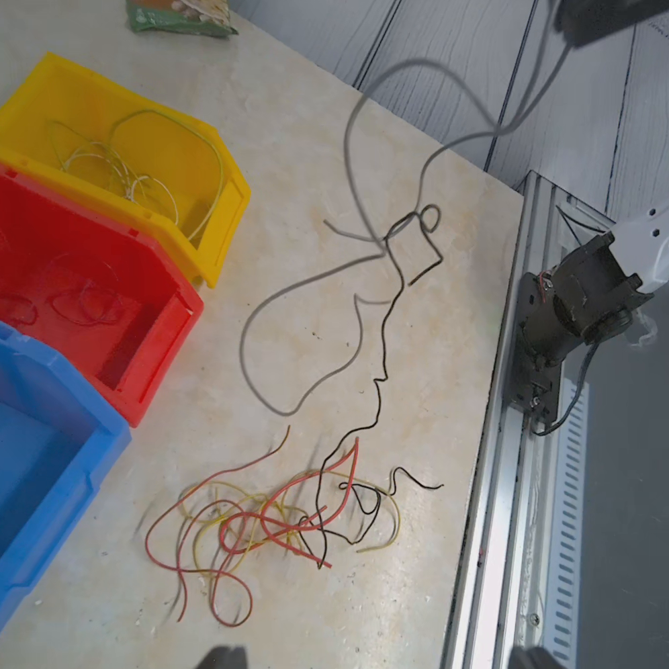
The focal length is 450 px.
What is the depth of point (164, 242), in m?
0.364
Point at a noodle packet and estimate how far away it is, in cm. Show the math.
Pixel: (170, 7)
Edge pixels: (127, 6), (228, 6)
Span in pixels = 228 - 127 = 101 px
Actual span: about 11.9 cm
Distance = focal length * actual span / span in pixels = 450 * 11.9 / 101 = 53.0 cm
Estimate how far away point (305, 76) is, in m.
0.599
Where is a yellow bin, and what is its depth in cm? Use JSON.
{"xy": [68, 119], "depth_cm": 39.5}
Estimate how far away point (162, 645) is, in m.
0.316
